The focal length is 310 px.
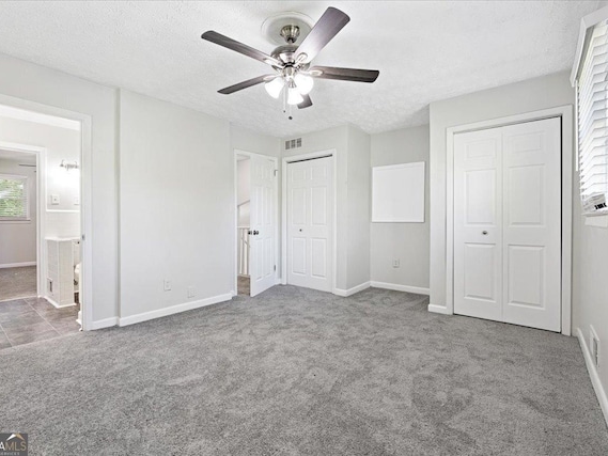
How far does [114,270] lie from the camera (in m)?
3.23

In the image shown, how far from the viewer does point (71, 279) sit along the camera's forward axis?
3.94 meters

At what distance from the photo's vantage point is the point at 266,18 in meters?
2.09

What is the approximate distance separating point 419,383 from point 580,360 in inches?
54.9

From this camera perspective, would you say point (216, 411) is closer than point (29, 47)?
Yes

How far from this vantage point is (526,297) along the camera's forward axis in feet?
10.4

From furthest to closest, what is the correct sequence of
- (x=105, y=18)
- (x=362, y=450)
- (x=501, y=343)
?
(x=501, y=343) > (x=105, y=18) > (x=362, y=450)

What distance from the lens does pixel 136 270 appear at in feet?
11.0

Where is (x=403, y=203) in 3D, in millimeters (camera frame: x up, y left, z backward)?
(376, -1512, -4787)

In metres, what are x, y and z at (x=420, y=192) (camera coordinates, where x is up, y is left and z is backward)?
(0.52, -1.71, -4.63)

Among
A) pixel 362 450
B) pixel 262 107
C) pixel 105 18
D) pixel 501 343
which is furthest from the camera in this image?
pixel 262 107

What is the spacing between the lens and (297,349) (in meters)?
2.63

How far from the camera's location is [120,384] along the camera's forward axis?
2.06 m

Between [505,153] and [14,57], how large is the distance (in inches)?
181

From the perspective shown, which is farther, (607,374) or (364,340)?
(364,340)

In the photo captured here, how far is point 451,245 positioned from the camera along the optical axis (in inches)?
140

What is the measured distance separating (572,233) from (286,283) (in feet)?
12.0

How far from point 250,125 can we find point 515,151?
3229 mm

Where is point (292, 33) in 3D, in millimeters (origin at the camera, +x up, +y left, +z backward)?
(1363, 84, -2192)

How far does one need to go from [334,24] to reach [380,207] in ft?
11.8

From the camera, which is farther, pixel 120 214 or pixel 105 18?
pixel 120 214

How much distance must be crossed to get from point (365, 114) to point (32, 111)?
137 inches

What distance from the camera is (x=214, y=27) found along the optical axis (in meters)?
2.19
